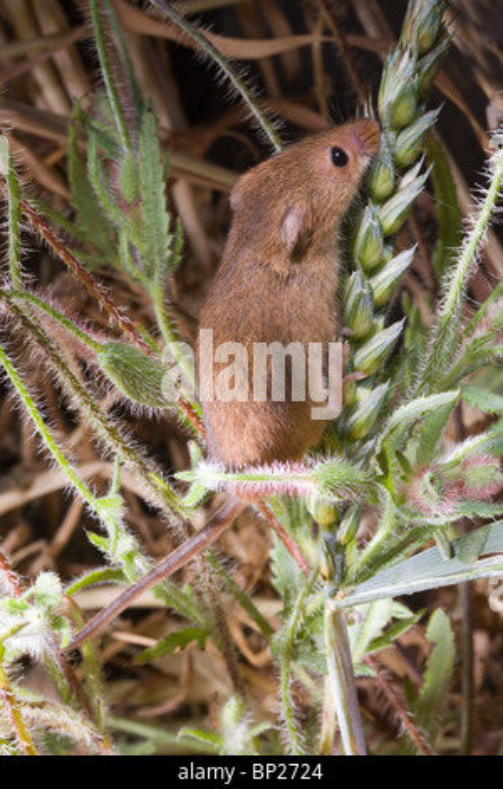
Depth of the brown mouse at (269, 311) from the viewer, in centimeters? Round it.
about 20 centimeters
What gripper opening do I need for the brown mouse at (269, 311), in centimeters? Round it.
about 2 centimeters
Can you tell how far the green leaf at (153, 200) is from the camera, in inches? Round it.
about 8 inches
